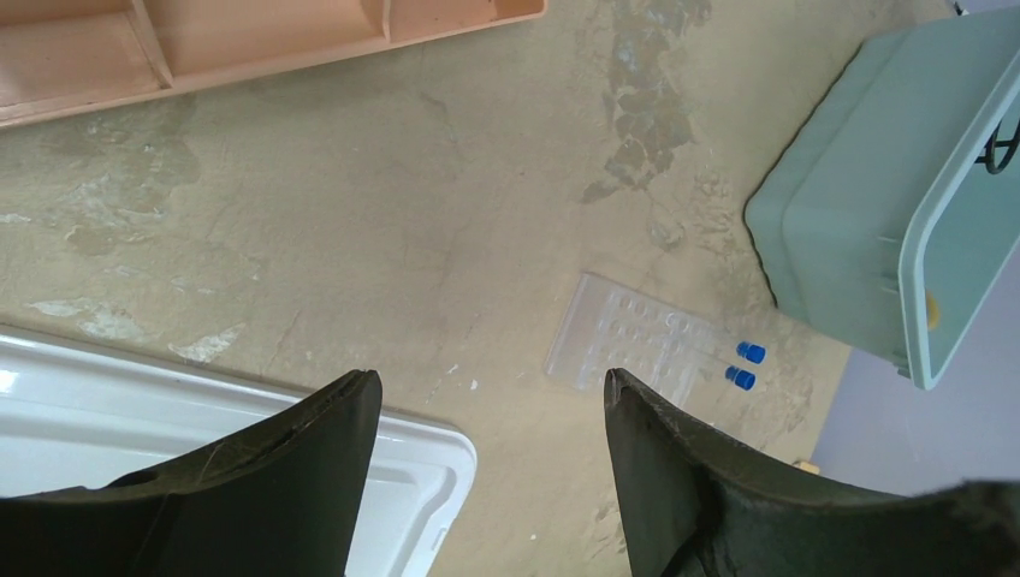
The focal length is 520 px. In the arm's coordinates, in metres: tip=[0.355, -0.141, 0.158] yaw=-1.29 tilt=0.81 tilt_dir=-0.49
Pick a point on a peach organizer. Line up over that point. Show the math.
Peach organizer: at (96, 54)
Where the gripper would land: (332, 276)
Gap right in the picture: about -0.078 m
Gap up in the picture: about 0.094 m
Picture right, in the arm's axes = (cos(yaw), sin(yaw)) = (cos(-1.29), sin(-1.29)) = (0.277, -0.961)
Picture up, in the arm's axes = (-sin(yaw), cos(yaw)) = (0.961, 0.277)
Move = gap right * picture right + gap up * picture up = -0.078 * (0.277, -0.961) + 0.094 * (0.961, 0.277) = (0.069, 0.101) m
Goal = tip + move = (0.355, -0.141) + (0.069, 0.101) = (0.424, -0.040) m
Length of the move = sqrt(0.069^2 + 0.101^2) = 0.122 m
Lined up before the move (within 0.02 m)? 0.122 >= 0.02, so no
